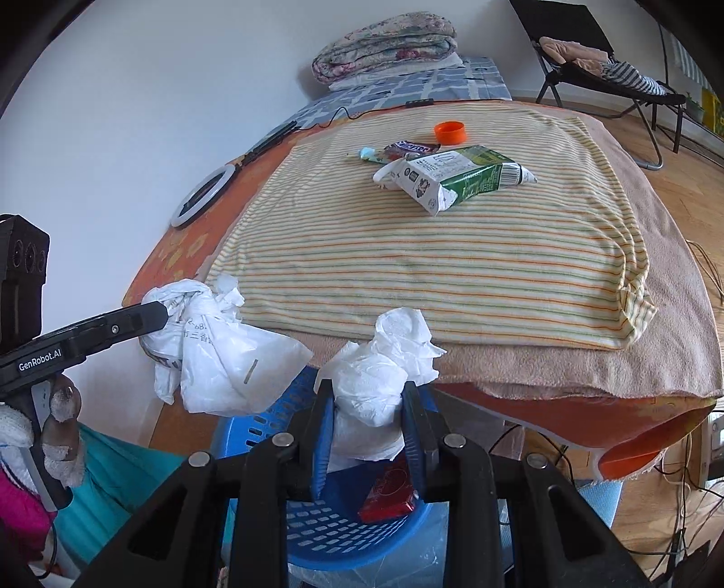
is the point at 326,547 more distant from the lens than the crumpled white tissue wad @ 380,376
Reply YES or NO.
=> YES
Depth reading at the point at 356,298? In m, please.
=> 0.246 meters
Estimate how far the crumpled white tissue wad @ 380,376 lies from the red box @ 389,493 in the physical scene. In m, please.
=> 0.309 meters
